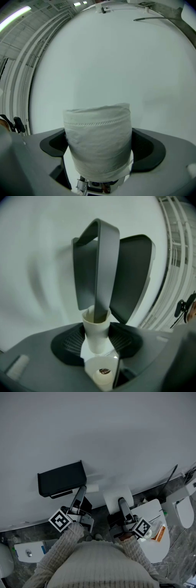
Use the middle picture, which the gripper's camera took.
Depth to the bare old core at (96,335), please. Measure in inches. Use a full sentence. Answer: The depth of the bare old core at (96,335) is 2.9 inches.
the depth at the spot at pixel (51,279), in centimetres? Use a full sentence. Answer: The spot at pixel (51,279) has a depth from the camera of 8.4 centimetres.
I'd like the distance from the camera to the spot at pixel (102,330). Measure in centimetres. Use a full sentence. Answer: Measured from the camera, the spot at pixel (102,330) is 7.2 centimetres away.
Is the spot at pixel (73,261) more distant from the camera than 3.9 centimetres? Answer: yes
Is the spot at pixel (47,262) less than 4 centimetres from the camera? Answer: no
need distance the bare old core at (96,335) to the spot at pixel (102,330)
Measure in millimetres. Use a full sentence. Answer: Going straight from the bare old core at (96,335) to the spot at pixel (102,330) covers 13 millimetres.
